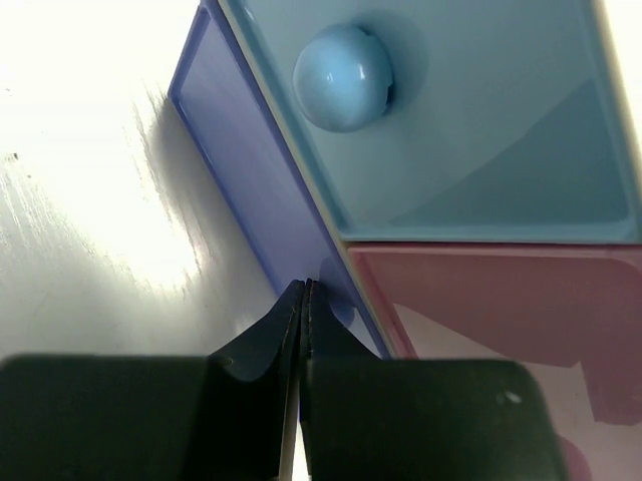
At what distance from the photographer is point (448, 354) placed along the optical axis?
4.32 inches

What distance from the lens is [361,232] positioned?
11.0 centimetres

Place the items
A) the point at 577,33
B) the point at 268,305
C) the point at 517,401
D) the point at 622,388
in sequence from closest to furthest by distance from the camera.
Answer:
the point at 517,401
the point at 577,33
the point at 622,388
the point at 268,305

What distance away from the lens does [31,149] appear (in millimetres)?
146

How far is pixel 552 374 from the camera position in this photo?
86 millimetres

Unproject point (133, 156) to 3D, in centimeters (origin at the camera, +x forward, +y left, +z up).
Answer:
(16.3, 7.8, 3.7)

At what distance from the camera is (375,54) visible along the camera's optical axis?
0.073 m

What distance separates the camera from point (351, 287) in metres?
0.124

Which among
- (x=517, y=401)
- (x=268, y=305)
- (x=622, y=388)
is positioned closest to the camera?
(x=517, y=401)

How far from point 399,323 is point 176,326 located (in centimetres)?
10.2

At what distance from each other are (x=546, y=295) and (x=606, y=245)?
17mm

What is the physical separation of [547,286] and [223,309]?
5.50 inches

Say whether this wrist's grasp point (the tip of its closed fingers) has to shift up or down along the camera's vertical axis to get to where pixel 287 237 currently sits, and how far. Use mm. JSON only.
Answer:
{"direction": "up", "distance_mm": 20}

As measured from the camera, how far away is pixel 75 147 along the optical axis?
153 mm

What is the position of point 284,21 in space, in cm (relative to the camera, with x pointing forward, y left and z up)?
(9.1, 0.9, 5.2)

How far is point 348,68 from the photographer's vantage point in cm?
7.1

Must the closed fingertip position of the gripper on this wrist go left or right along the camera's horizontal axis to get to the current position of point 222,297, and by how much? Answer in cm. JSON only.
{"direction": "left", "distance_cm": 3.9}

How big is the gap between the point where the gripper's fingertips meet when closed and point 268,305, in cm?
4.8

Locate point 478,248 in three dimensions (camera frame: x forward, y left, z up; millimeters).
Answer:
(83, -33, 0)

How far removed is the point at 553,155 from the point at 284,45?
0.066 meters

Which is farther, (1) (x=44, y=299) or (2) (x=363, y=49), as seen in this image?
(1) (x=44, y=299)

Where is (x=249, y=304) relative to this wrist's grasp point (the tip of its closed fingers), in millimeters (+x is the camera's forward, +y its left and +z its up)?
(37, 28, -11)

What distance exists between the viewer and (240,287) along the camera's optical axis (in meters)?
0.185

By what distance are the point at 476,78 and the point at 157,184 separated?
140 millimetres
